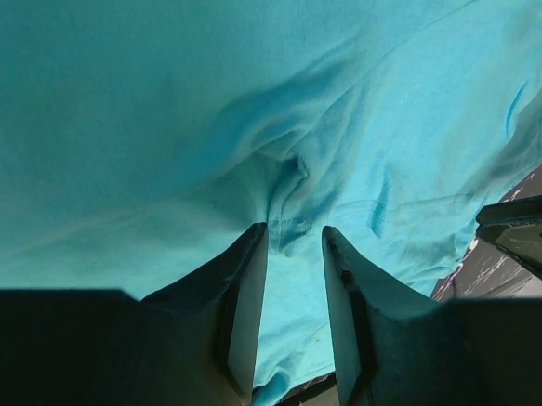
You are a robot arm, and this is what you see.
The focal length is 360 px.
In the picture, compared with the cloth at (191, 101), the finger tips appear lower.
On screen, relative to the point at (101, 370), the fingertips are higher.
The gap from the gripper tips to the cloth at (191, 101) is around 69 millimeters.
